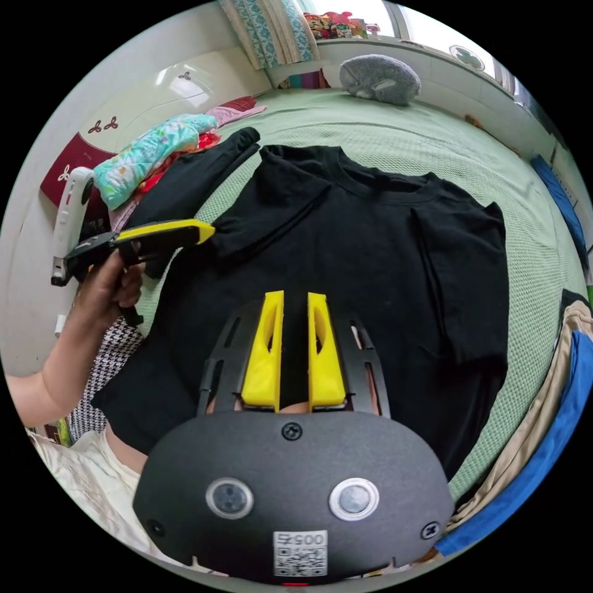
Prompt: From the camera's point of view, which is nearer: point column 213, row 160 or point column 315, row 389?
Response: Point column 315, row 389 is in front.

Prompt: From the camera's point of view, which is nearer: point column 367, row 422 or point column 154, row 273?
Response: Point column 367, row 422 is in front.

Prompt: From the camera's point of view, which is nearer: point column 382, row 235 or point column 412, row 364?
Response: Point column 412, row 364 is in front.

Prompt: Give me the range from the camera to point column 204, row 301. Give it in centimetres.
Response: Somewhere near 19.7 centimetres.

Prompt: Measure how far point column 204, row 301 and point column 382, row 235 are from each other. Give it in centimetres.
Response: About 22.6 centimetres.

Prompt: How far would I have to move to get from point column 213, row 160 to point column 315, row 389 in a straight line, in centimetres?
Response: The distance is about 43.0 centimetres.

